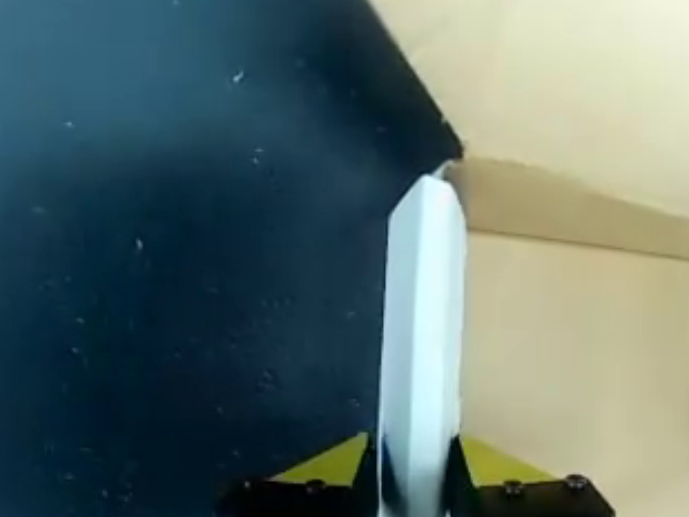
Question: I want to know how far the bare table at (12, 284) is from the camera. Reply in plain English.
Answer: Relative to the camera, the bare table at (12, 284) sits at a depth of 107 mm.

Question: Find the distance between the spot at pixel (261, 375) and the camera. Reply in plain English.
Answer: The depth of the spot at pixel (261, 375) is 116 mm.

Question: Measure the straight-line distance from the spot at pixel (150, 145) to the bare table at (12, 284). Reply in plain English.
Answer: The estimated distance from the bare table at (12, 284) to the spot at pixel (150, 145) is 55 mm.

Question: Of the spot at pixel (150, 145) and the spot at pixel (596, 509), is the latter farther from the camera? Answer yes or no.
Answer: No.

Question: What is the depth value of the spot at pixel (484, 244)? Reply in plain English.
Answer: The spot at pixel (484, 244) sits 129 mm from the camera.

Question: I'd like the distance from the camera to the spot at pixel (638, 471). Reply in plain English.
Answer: The estimated depth of the spot at pixel (638, 471) from the camera is 131 mm.

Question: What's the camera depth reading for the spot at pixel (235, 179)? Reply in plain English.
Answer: The range from the camera to the spot at pixel (235, 179) is 120 mm.

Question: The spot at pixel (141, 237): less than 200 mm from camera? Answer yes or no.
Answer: Yes.

